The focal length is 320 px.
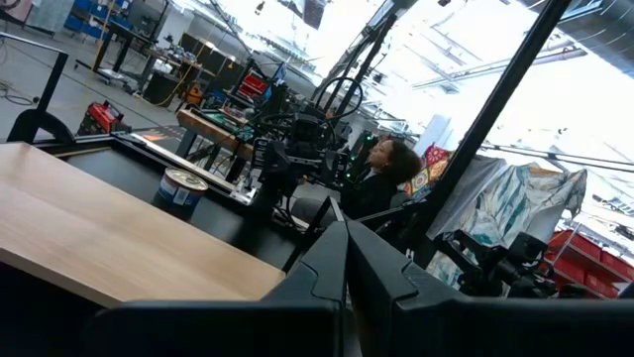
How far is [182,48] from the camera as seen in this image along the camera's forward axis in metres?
3.980

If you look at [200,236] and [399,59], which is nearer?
[200,236]

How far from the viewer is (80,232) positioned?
330 mm

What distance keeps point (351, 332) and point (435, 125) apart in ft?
12.221

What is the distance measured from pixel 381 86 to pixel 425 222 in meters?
3.387

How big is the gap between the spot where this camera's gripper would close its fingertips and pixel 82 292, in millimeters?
280

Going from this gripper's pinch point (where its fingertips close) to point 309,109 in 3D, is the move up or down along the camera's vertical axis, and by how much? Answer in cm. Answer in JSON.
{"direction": "up", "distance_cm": 16.8}

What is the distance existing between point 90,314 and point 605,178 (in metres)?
3.487

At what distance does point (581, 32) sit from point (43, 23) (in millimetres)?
5233

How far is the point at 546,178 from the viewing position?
9.100ft

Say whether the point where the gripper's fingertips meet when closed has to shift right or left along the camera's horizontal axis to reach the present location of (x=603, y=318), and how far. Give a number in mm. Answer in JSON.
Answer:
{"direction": "right", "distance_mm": 21}

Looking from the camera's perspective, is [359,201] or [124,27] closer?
[359,201]

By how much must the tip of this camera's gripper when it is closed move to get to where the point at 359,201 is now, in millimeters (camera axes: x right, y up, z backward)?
(260, -118, -2057)

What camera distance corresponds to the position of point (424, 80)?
3.847 m

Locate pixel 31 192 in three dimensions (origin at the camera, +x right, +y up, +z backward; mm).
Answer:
(-312, -12, -345)

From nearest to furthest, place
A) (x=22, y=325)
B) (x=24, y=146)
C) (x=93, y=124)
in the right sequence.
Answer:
1. (x=22, y=325)
2. (x=24, y=146)
3. (x=93, y=124)

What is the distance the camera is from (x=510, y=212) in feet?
9.674

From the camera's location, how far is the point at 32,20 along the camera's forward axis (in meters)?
3.814

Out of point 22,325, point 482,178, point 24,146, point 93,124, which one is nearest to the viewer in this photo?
point 22,325

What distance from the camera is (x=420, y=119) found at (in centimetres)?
392.0

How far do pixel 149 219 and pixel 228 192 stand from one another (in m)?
0.388

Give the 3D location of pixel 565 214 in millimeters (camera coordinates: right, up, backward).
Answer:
(1877, -253, -2422)

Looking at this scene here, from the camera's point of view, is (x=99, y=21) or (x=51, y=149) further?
(x=99, y=21)

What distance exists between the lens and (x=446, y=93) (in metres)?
3.846

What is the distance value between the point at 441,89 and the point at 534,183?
155.7 cm

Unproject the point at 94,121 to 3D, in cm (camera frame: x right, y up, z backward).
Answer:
(-191.1, 51.0, -271.1)

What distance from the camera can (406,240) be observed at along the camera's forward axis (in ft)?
2.682
